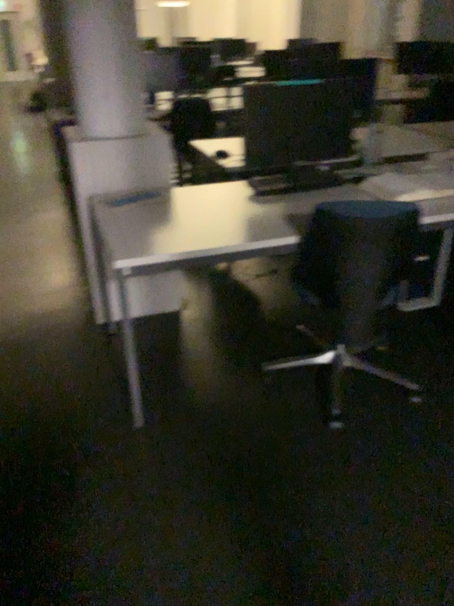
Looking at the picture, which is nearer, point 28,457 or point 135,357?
point 28,457

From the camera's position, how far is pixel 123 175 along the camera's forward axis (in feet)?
8.04

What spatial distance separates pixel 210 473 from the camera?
1.82 meters

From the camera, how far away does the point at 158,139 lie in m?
2.45

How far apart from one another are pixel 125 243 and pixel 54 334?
1.09 metres

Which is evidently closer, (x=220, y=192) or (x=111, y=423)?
(x=111, y=423)

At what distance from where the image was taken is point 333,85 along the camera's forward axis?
7.75 feet

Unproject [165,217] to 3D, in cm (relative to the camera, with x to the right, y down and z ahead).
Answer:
(-24, -32, 206)

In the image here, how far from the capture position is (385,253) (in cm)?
177

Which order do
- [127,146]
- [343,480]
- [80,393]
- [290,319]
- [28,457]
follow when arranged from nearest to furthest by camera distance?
[343,480] → [28,457] → [80,393] → [127,146] → [290,319]

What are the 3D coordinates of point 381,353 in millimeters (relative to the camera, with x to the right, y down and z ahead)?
(700, 255, 2307)

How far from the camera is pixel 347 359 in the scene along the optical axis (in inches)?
85.2

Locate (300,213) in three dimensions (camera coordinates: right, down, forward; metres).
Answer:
(0.30, -0.34, 2.07)

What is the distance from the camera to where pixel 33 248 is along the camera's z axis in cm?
374

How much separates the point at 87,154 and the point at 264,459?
1584mm

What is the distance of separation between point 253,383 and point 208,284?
1009mm

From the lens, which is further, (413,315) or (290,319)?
(290,319)

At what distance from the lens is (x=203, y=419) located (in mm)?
2072

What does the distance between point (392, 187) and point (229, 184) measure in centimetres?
75

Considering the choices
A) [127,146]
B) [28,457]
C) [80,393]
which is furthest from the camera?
[127,146]

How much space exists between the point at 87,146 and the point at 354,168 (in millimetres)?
1287

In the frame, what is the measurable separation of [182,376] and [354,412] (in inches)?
30.4

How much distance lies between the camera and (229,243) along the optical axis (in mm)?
1842
